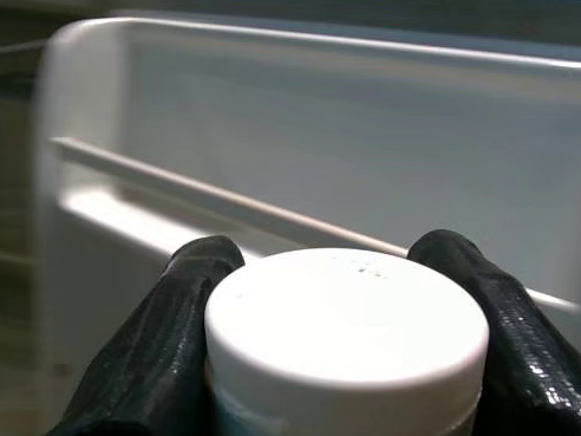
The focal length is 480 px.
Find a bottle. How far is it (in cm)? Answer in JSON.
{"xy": [347, 362], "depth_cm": 5.6}
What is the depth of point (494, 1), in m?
0.25
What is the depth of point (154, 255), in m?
0.32
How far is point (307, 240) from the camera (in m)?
0.25
